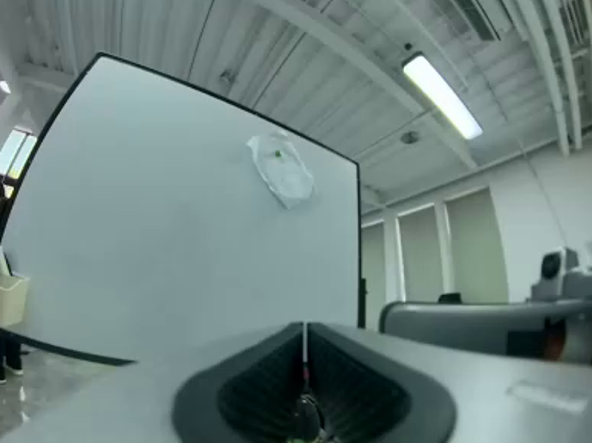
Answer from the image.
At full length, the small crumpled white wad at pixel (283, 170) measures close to 28 cm.
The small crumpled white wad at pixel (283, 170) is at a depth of 79 cm.
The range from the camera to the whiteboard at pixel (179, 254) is 55 cm.
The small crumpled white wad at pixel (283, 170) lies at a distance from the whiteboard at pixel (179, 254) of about 44 cm.
